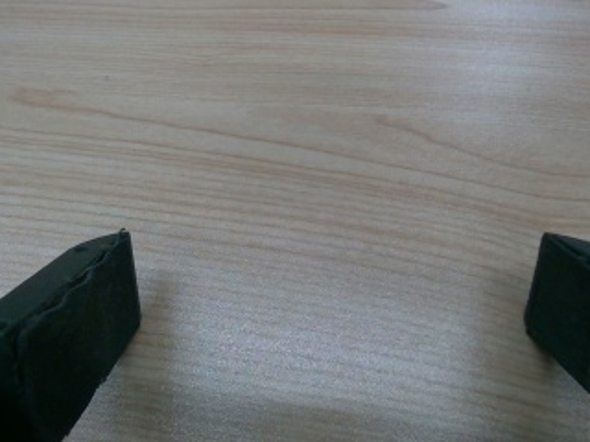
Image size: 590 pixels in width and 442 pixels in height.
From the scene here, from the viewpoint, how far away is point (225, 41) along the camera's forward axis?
14.2 centimetres

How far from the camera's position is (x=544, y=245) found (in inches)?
3.08

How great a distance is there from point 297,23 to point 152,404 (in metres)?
0.131

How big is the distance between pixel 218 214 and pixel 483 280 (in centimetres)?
7.2

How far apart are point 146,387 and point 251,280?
34 millimetres

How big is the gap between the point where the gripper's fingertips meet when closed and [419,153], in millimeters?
39

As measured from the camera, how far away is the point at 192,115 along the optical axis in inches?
4.97

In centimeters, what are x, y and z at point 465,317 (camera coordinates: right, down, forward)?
(4.2, 2.4, 9.8)

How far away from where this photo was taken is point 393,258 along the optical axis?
0.343ft

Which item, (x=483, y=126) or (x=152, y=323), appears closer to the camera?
(x=152, y=323)

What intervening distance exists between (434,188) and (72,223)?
0.101m

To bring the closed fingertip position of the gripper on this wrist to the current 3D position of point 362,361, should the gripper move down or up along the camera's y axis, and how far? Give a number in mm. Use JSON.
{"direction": "down", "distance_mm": 26}

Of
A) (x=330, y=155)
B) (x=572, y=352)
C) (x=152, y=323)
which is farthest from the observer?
(x=330, y=155)

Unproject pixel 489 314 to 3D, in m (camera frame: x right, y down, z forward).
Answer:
(0.048, 0.023, 0.098)

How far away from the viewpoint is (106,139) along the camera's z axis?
12.2cm

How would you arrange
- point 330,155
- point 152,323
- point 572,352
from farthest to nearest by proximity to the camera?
point 330,155
point 152,323
point 572,352

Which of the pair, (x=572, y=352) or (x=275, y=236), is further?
(x=275, y=236)

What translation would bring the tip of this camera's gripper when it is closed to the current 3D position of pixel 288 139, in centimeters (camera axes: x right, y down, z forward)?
(-1.1, -3.1, 1.0)

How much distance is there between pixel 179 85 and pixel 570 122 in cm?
12.6

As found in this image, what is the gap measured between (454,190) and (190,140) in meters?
0.079

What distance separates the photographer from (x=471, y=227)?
109 millimetres

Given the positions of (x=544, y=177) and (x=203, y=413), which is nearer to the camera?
(x=203, y=413)

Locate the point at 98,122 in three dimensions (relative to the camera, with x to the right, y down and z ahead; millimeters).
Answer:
(-61, -31, 125)

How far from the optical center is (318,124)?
0.410 ft

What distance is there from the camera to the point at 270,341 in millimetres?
95

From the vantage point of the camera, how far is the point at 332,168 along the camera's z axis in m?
0.117

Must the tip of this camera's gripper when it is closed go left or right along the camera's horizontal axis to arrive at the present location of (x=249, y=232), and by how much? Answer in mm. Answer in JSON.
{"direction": "left", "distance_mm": 21}
